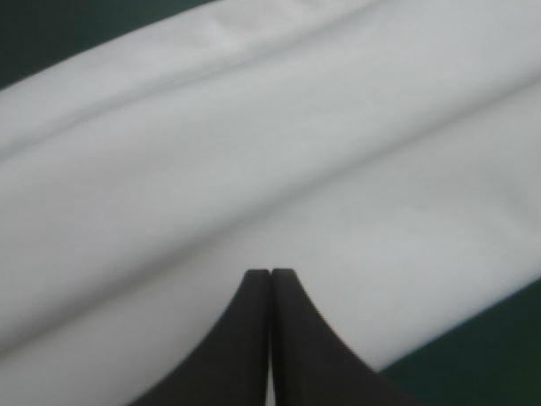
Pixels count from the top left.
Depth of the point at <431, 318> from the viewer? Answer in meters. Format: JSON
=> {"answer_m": 0.202}
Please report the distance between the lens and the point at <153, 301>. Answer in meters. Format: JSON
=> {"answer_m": 0.181}
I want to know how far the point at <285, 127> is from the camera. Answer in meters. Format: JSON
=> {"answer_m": 0.182}
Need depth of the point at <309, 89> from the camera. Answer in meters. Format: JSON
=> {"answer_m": 0.183}
